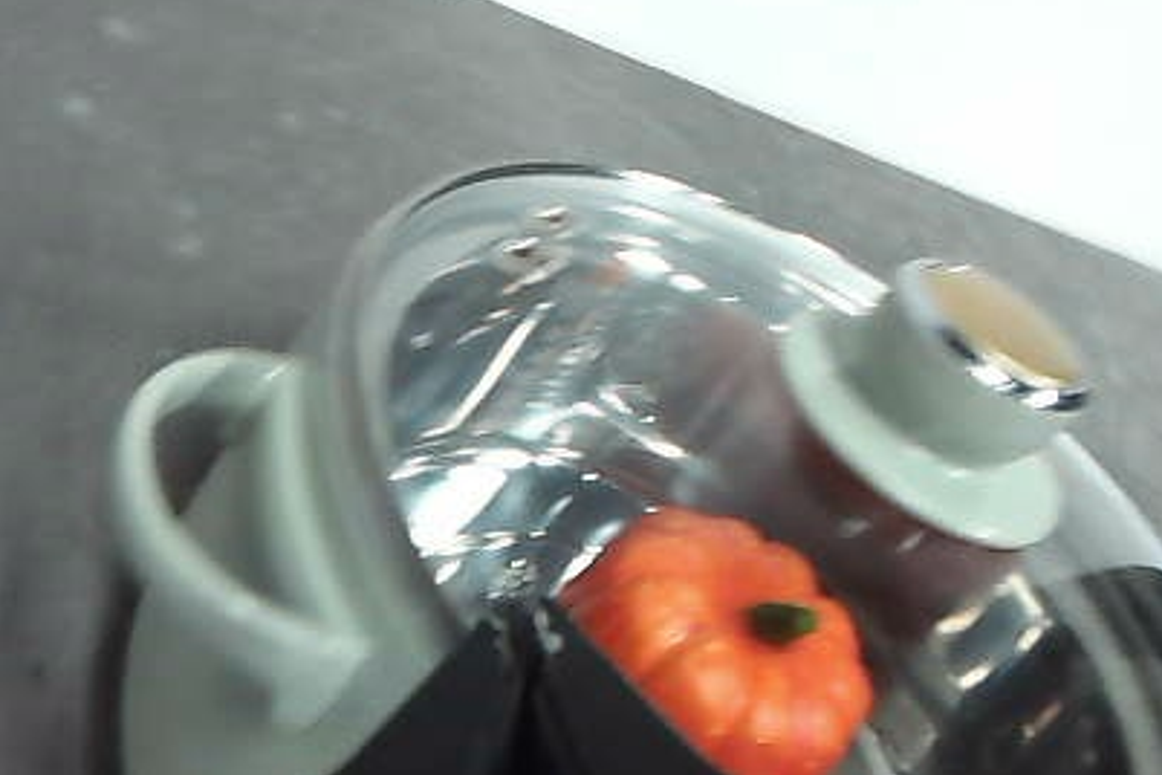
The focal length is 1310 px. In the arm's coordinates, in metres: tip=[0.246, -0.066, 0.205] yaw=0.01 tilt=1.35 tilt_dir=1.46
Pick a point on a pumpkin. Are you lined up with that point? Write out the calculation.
Pumpkin: at (732, 649)
Going straight down, the gripper lands: below the picture
Offset right in the picture ≈ 0.104 m
Offset up in the picture ≈ 0.121 m
Picture right, in the arm's axes = (cos(yaw), sin(yaw)) = (cos(0.01), sin(0.01)) = (1.000, 0.010)
Picture up, in the arm's axes = (-sin(yaw), cos(yaw)) = (-0.010, 1.000)
Move = offset right × picture right + offset up × picture up = 0.104 × (1.000, 0.010) + 0.121 × (-0.010, 1.000) = (0.103, 0.122) m
Target = tip + move = (0.246, -0.066) + (0.103, 0.122) = (0.349, 0.056) m
Length of the move = √(0.103² + 0.122²) = 0.160 m
Lined up (within 0.02 m)? 0.160 ≥ 0.02, so no
